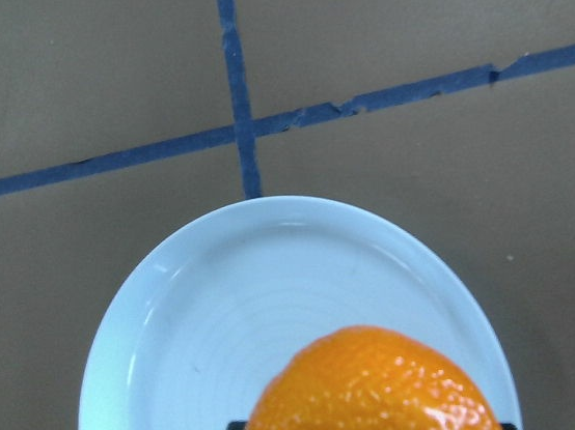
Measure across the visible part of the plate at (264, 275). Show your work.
True size ~ 16.9 cm
Edges: (106, 313), (482, 311)
Size in pixels = sqrt((482 - 106)**2 + (313 - 311)**2) = 376 px
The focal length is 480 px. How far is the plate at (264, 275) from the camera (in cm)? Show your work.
Distance = focal length * true size / size in pixels = 480 * 16.9 / 376 = 21.6 cm
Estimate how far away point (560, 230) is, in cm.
20.9
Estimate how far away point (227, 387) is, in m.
0.22
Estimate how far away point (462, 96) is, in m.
0.23
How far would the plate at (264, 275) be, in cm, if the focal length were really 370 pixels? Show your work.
Distance = focal length * true size / size in pixels = 370 * 16.9 / 376 = 16.6 cm
